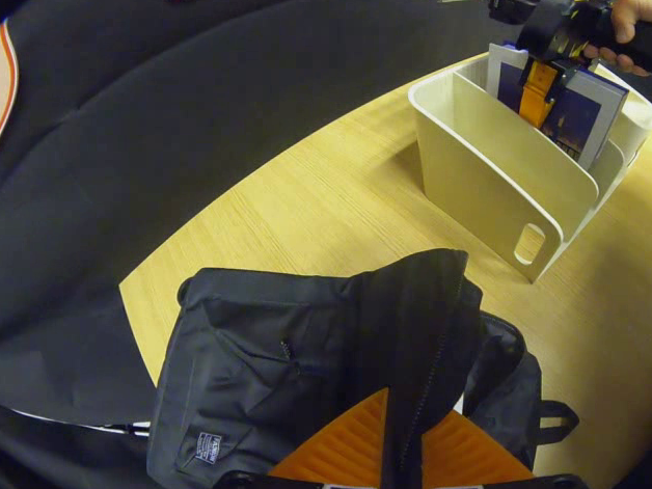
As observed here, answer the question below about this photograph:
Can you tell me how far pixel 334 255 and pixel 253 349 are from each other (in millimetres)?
192

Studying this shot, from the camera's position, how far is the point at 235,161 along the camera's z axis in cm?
54.8

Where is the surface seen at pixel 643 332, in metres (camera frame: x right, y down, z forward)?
(0.410, 0.128, 0.270)

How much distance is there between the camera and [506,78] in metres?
0.317

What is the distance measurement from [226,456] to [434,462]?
0.286 m

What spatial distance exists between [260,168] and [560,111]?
1.645 feet

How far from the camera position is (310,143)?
604 mm

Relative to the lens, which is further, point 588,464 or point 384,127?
point 384,127

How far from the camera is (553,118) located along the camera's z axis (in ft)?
0.935

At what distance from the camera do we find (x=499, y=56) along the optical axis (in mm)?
297

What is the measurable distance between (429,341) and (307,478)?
82 millimetres

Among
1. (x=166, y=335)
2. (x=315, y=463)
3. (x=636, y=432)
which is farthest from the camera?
(x=166, y=335)

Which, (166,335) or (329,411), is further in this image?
(166,335)

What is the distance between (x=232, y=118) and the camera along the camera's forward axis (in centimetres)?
46.6

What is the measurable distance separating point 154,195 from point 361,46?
0.435 meters

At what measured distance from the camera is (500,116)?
334 mm

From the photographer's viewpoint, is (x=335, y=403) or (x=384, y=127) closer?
(x=335, y=403)

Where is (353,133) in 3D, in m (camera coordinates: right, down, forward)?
(0.043, -0.235, 0.586)

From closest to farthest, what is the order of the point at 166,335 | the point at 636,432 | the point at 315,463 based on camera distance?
the point at 315,463
the point at 636,432
the point at 166,335

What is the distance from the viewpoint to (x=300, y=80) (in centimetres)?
47.3

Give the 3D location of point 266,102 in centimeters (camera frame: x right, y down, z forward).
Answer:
(-10.4, -25.3, 47.7)

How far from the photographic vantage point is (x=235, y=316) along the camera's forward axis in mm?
360

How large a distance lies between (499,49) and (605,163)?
214 mm
